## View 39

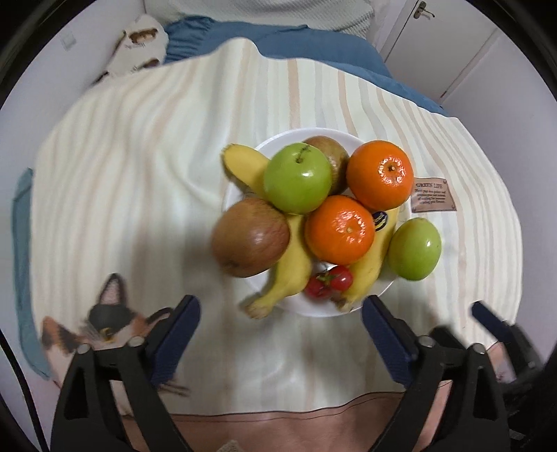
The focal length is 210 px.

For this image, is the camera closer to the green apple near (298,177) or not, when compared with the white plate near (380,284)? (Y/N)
Y
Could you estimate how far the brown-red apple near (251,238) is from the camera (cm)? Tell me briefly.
Depth: 16cm.
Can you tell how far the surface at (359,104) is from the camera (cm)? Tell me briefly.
Roughly 26cm from the viewpoint.
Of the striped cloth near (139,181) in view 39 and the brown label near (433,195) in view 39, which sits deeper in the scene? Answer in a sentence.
It would be the brown label.
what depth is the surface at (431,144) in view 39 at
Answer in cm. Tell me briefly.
Looks like 26cm.
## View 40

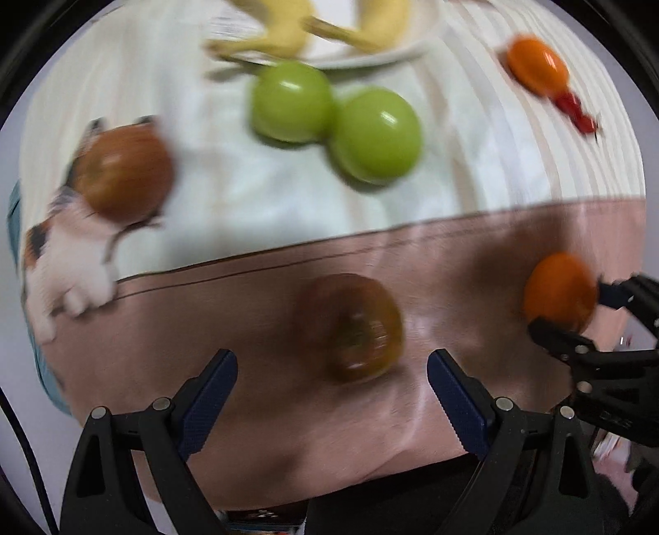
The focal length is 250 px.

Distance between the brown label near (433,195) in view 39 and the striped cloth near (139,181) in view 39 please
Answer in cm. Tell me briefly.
Roughly 35cm.
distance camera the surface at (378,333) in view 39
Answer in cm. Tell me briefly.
Roughly 9cm from the viewpoint.
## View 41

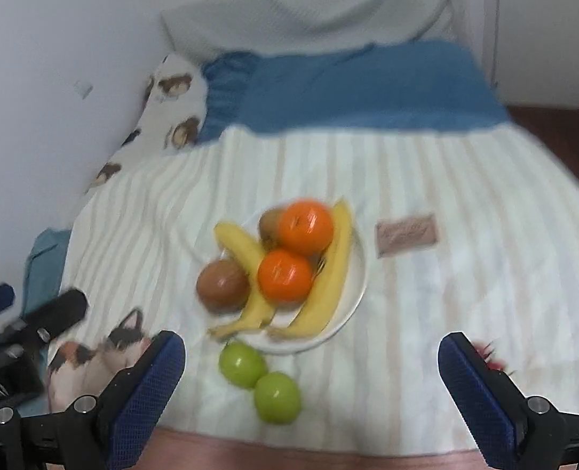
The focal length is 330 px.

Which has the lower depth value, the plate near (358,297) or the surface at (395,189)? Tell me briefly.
Closer: the plate near (358,297)
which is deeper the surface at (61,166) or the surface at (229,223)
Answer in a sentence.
The surface at (61,166) is the more distant one.
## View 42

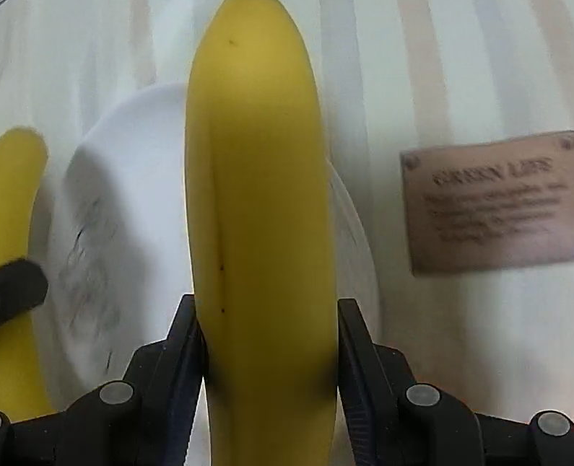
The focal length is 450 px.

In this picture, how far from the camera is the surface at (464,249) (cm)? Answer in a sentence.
It's roughly 16cm from the lens.
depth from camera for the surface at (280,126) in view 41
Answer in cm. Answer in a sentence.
I'd say 115cm.
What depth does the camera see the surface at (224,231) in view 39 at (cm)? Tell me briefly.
16cm from the camera.
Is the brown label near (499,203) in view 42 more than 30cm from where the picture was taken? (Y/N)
N
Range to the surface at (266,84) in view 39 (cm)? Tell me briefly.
Around 23cm.
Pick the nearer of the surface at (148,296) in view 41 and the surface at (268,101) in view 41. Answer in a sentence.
The surface at (148,296) in view 41 is closer to the camera.
